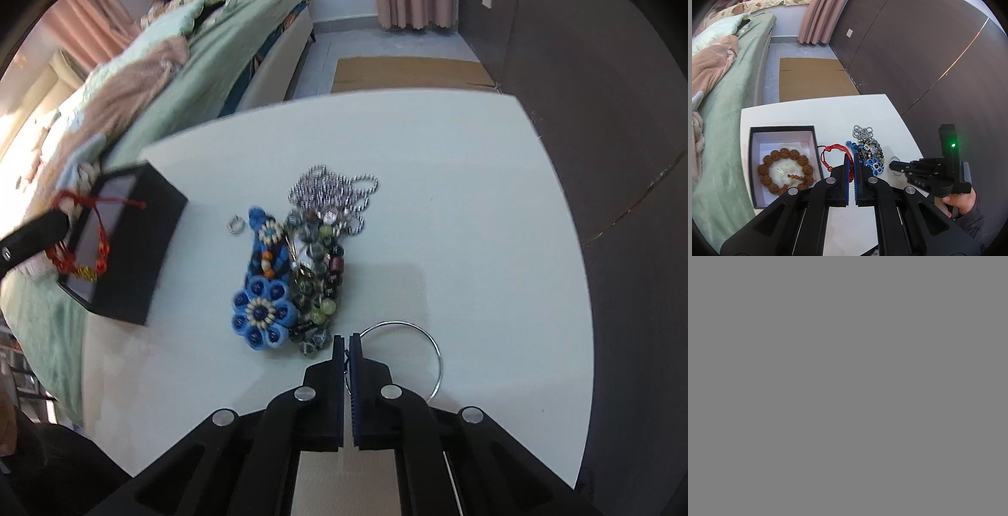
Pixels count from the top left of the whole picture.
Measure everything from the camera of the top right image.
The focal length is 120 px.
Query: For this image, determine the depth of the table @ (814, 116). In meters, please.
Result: The depth is 0.264 m.
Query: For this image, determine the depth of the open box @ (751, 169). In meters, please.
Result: The depth is 0.117 m.
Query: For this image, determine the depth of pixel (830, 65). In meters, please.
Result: The depth is 1.189 m.
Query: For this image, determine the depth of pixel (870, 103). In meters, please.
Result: The depth is 0.363 m.
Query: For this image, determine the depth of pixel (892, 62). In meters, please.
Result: The depth is 0.743 m.
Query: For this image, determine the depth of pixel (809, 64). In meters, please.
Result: The depth is 1.072 m.
